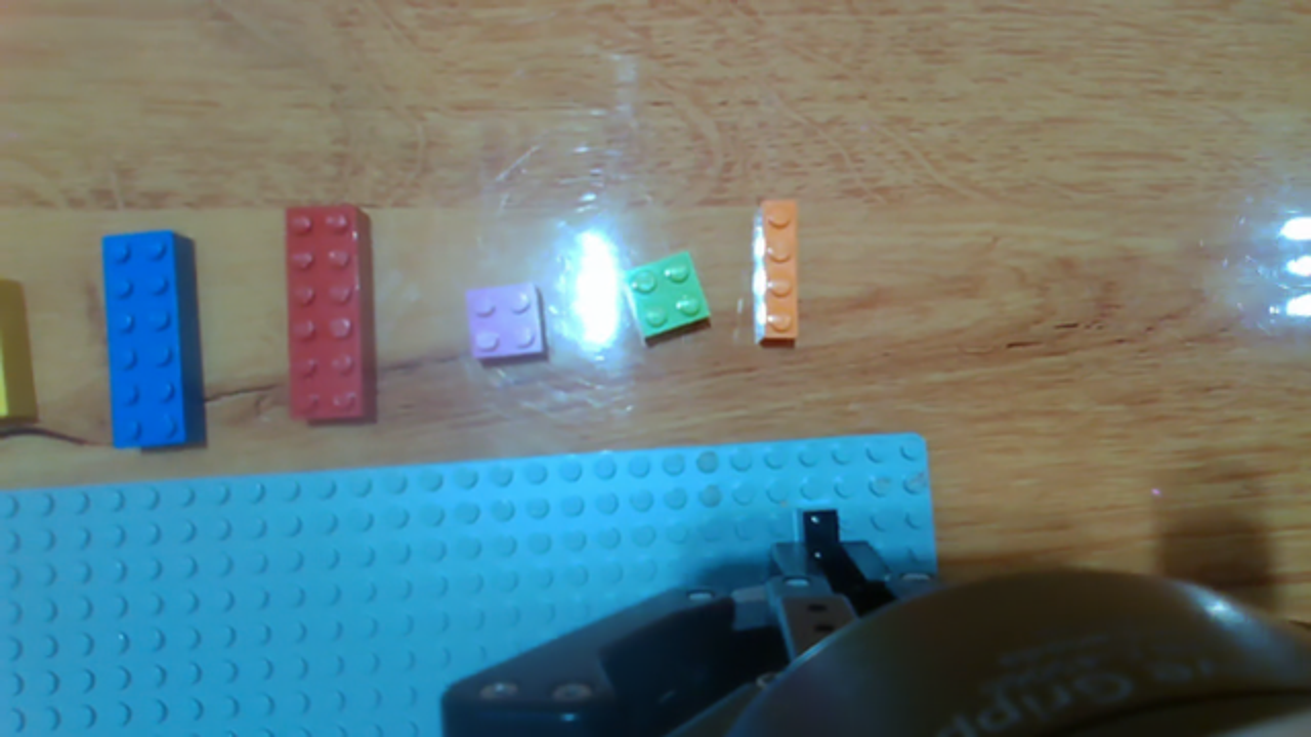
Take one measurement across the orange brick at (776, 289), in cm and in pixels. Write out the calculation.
Physical size ~ 3.2 cm
Opposite edges: (776, 201), (776, 338)
Size in the image = 338 - 201 = 137 px
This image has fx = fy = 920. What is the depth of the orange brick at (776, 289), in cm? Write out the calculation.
Depth = focal length * physical size / size in the image = 920 * 3.2 / 137 = 21.5 cm
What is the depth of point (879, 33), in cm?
22.5
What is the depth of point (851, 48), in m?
0.225
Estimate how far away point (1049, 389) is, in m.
0.220
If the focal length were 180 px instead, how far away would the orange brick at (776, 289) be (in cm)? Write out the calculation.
Depth = focal length * physical size / size in the image = 180 * 3.2 / 137 = 4.2 cm
